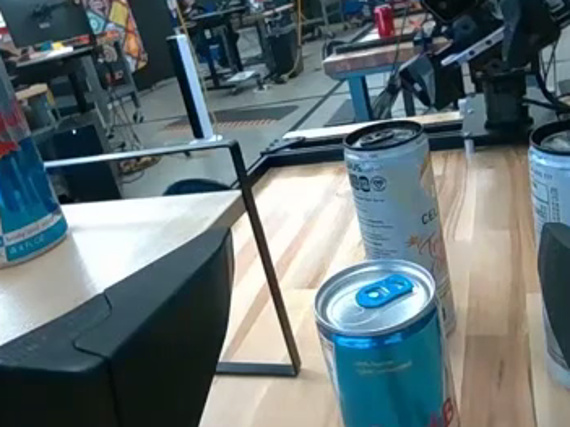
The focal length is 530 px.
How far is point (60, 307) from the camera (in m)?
0.244
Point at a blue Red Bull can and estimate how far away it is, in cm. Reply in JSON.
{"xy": [384, 354], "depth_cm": 20.3}
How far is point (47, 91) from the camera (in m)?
3.622
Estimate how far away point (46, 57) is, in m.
3.669
